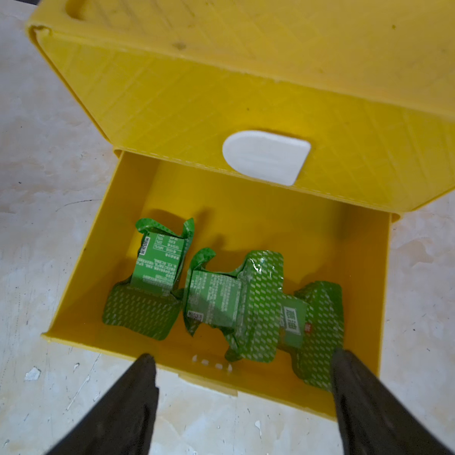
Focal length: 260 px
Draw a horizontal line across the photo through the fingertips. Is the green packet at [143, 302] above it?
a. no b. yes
b

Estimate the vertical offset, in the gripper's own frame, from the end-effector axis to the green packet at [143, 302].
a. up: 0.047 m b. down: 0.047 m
b

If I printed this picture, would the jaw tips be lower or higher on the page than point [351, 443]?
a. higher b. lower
a

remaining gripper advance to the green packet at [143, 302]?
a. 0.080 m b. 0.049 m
a

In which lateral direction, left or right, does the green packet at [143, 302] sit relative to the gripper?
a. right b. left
b

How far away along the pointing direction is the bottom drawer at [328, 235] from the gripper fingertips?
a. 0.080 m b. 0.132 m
b

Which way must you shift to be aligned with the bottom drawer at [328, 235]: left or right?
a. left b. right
b

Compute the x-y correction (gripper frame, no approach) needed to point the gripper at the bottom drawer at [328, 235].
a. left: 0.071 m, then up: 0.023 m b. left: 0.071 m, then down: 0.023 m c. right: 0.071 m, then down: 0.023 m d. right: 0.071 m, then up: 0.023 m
c

